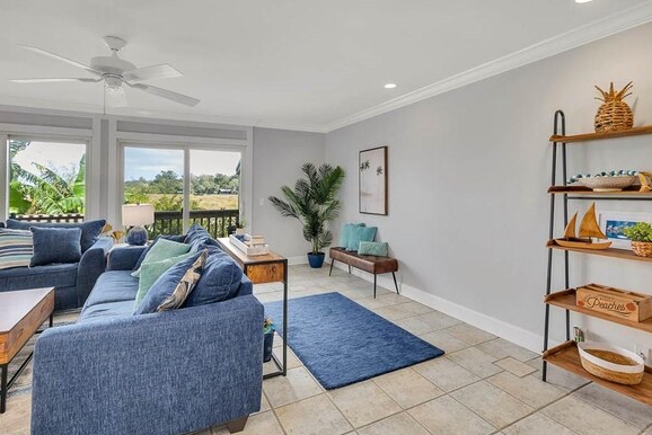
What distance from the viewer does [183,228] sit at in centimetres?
530

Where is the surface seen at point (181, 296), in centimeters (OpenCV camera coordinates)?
(-73, 40, 168)

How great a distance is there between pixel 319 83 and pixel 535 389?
11.0 feet

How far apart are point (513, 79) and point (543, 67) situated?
0.25m

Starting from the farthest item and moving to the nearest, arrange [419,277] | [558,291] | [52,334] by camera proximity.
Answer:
[419,277], [558,291], [52,334]

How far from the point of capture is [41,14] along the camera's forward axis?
2253 millimetres

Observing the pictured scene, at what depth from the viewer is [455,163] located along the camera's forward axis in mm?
3553

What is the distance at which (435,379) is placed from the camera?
2.38 m

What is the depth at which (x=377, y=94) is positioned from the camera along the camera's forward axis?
409cm

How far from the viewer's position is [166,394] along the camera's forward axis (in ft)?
5.22

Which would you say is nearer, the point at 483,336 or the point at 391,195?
the point at 483,336

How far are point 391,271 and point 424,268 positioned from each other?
0.45 m

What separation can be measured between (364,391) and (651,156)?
2381 mm

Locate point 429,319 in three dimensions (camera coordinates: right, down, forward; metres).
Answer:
(1.06, 1.05, 3.48)

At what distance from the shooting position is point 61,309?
339 cm

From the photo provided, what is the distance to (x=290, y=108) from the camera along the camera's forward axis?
4.79m

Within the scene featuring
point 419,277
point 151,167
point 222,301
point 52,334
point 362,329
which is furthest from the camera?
point 151,167

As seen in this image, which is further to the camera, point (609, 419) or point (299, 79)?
point (299, 79)

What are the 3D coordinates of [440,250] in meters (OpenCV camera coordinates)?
(1.27, 0.37, 3.76)

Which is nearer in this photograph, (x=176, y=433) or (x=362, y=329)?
(x=176, y=433)

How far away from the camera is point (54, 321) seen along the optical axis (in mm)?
3206

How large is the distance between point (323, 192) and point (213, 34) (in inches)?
134

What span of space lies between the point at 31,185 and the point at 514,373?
598 centimetres
